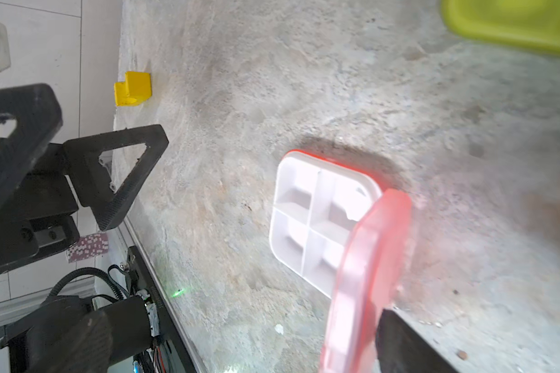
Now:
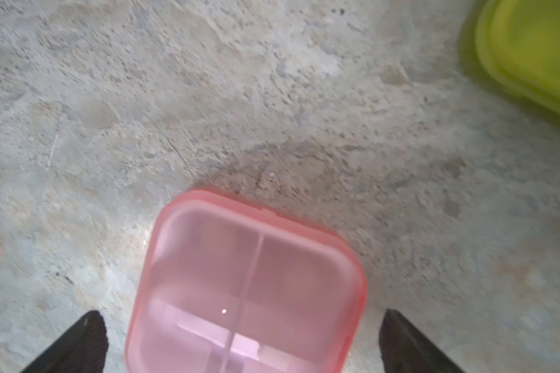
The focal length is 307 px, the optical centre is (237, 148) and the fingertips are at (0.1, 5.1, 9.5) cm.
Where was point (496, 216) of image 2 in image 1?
[523, 153]
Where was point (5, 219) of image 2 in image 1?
[226, 176]
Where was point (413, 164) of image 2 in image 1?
[437, 117]
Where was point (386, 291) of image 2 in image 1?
[427, 221]
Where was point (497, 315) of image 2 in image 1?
[539, 251]
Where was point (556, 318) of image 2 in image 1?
out of view
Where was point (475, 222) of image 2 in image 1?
[501, 161]
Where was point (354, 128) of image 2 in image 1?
[389, 97]
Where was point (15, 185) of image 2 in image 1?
[229, 158]
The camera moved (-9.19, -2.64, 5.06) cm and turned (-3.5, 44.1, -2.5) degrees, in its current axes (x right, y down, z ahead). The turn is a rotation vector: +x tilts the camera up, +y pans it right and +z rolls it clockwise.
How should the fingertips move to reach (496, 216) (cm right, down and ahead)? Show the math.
In image 1: (523, 153)
Lens distortion: small
Without the rotation = (523, 153) rotated by (3.5, -44.1, 2.5) degrees = (231, 139)
Shift in x = 231 − 496 = -265 px
Pixels from centre = 231 − 237 = -6 px
Depth = (focal length × move right − pixels from centre × move ahead) / shift = (307 × (-9.19) − (-6) × 5.06) / (-265) = (-2821.33 − (-30.36)) / (-265) = -2790.97 / (-265) = 10.5 cm
Right of the camera ≈ 8.9 cm
Down from the camera ≈ 2.1 cm
Offset = (right, down, depth) − fingertips = (8.9, 2.1, 10.5) − (0.1, 5.1, 9.5) = (8.8, -3.0, 1.0) cm
Between the fingers? no
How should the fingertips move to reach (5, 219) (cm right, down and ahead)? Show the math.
In image 1: (226, 176)
Lens distortion: small
Without the rotation = (226, 176) rotated by (3.5, -44.1, 2.5) degrees = (-83, 156)
Shift in x = -83 − 5 = -88 px
Pixels from centre = -83 − 237 = -320 px
Depth = (focal length × move right − pixels from centre × move ahead) / shift = (307 × (-9.19) − (-320) × 5.06) / (-88) = (-2821.33 − (-1619.2)) / (-88) = -1202.13 / (-88) = 13.7 cm
Right of the camera ≈ -10.4 cm
Down from the camera ≈ 2.9 cm
Offset = (right, down, depth) − fingertips = (-10.4, 2.9, 13.7) − (0.1, 5.1, 9.5) = (-10.5, -2.2, 4.2) cm
Between the fingers? no
